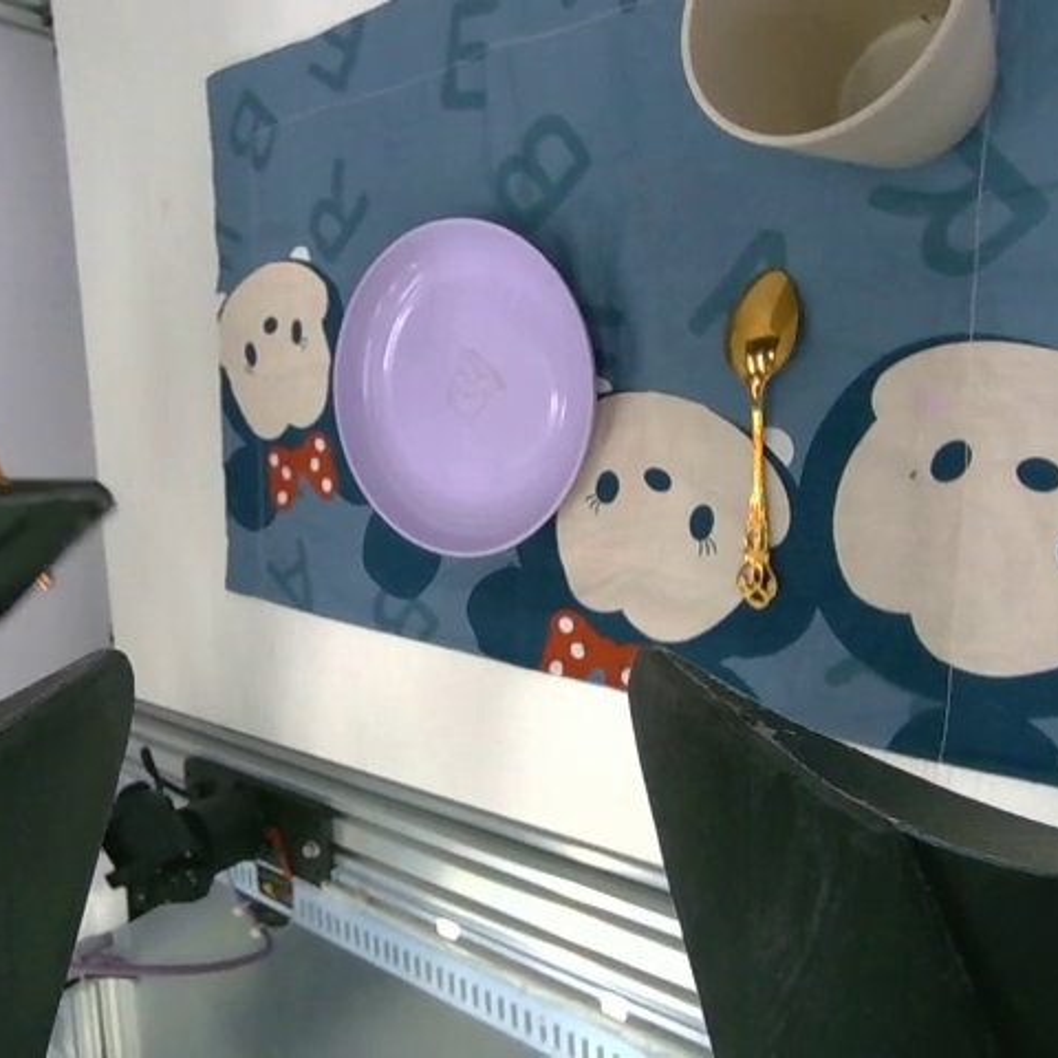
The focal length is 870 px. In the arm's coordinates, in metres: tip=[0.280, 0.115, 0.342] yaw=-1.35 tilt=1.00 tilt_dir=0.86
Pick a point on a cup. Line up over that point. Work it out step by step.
Cup: pixel (821, 76)
Spot straight below the gripper: (880, 513)
Error right in the image ≈ -0.026 m
Error up in the image ≈ 0.184 m
Image right, in the arm's axes = (cos(yaw), sin(yaw)) = (cos(-1.35), sin(-1.35)) = (0.219, -0.976)
Image up, in the arm's axes = (-sin(yaw), cos(yaw)) = (0.976, 0.219)
Move = error right × image right + error up × image up = -0.026 × (0.219, -0.976) + 0.184 × (0.976, 0.219) = (0.174, 0.066) m
Target = tip + move = (0.280, 0.115) + (0.174, 0.066) = (0.454, 0.181) m
Distance to move = √(0.174² + 0.066²) = 0.186 m
Lined up to begin with (within 0.02 m)? 0.186 ≥ 0.02, so no
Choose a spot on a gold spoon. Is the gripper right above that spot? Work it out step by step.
Gold spoon: pixel (765, 318)
Spot straight below the gripper: (880, 513)
Error right in the image ≈ -0.055 m
Error up in the image ≈ 0.090 m
Image right, in the arm's axes = (cos(yaw), sin(yaw)) = (cos(-1.35), sin(-1.35)) = (0.219, -0.976)
Image up, in the arm's axes = (-sin(yaw), cos(yaw)) = (0.976, 0.219)
Move = error right × image right + error up × image up = -0.055 × (0.219, -0.976) + 0.090 × (0.976, 0.219) = (0.076, 0.073) m
Target = tip + move = (0.280, 0.115) + (0.076, 0.073) = (0.356, 0.188) m
Distance to move = √(0.076² + 0.073²) = 0.105 m
Lined up (within 0.02 m)? 0.105 ≥ 0.02, so no
